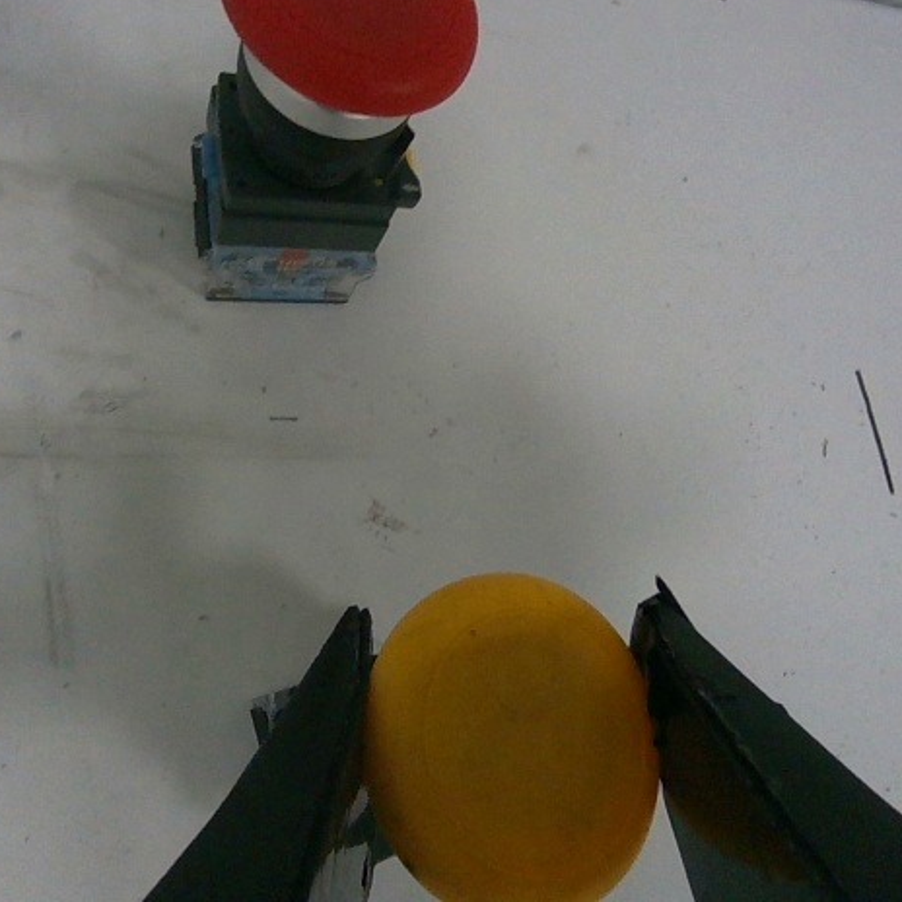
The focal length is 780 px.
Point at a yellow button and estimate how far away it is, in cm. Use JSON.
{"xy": [510, 741], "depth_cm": 8.3}
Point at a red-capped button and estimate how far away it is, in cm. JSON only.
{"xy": [372, 41], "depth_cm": 10.9}
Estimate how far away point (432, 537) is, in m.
0.17
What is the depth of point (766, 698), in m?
0.08
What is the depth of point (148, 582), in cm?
15.0
